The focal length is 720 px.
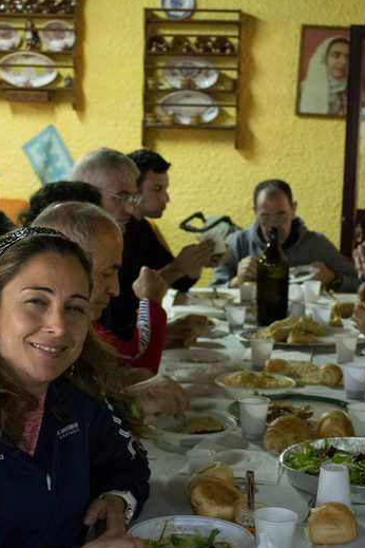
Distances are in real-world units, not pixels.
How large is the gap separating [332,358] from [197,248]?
3.78ft

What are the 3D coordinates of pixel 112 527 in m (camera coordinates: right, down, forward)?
(-0.13, 0.46, 1.30)

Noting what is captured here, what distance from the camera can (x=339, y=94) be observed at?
6.04m

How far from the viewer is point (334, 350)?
9.52 feet

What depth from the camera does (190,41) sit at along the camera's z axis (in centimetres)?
601

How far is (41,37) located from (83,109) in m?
0.67

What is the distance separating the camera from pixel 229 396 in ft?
7.28

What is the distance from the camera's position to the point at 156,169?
13.5 feet

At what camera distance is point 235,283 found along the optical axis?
4.46m

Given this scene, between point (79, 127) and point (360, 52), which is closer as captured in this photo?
point (360, 52)

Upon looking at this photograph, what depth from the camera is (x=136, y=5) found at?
606 cm

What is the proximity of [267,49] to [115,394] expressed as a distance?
4.99 m

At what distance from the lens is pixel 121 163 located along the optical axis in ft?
9.79

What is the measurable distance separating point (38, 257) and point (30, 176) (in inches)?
203

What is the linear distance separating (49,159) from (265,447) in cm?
493

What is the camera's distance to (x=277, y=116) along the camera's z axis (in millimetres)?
6117

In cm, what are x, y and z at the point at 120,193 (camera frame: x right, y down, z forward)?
(-25, -33, 295)

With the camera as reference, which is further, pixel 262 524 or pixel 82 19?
pixel 82 19

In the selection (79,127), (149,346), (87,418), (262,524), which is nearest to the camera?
(262,524)

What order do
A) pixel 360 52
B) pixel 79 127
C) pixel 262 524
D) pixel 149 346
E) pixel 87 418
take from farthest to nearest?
pixel 79 127, pixel 360 52, pixel 149 346, pixel 87 418, pixel 262 524

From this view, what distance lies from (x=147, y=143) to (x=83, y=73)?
795 millimetres

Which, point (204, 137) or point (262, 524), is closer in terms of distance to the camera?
point (262, 524)

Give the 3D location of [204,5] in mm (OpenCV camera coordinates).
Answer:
(177, -2207, 6001)
